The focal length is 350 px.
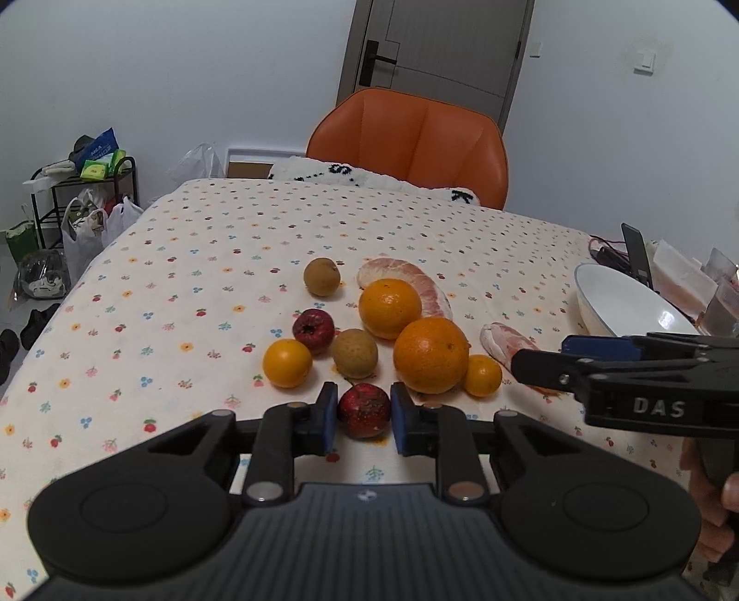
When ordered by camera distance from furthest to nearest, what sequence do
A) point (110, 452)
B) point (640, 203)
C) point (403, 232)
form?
point (640, 203) > point (403, 232) > point (110, 452)

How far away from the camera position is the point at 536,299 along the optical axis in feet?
0.99

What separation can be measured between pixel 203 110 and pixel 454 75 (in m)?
1.22

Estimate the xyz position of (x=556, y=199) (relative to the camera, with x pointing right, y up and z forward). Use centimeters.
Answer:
(79.6, 46.1, 123.7)

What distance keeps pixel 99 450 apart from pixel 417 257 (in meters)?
0.29

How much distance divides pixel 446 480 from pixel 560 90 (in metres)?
1.67

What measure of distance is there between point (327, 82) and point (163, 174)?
3.048 ft

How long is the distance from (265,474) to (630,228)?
579mm

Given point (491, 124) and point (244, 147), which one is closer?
point (491, 124)

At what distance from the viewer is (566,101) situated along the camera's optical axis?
3.590 feet

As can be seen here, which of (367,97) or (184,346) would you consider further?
(367,97)

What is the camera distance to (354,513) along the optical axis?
54 mm

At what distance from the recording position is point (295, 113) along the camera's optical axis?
4.602ft

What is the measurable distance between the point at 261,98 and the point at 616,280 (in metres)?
1.58

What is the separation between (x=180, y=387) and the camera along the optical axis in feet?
0.51

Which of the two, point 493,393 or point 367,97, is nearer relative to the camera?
point 493,393

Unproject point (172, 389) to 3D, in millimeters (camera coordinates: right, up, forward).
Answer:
(-101, -41, 154)

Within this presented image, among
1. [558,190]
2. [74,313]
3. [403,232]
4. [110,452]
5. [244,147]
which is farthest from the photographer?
[244,147]

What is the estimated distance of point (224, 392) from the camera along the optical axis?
0.16 metres

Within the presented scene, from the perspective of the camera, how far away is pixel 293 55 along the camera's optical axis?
122.2cm

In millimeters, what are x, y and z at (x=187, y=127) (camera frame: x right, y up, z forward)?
(-864, 871, 1321)

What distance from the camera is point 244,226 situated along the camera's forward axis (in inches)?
12.37

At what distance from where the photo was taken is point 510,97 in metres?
1.45
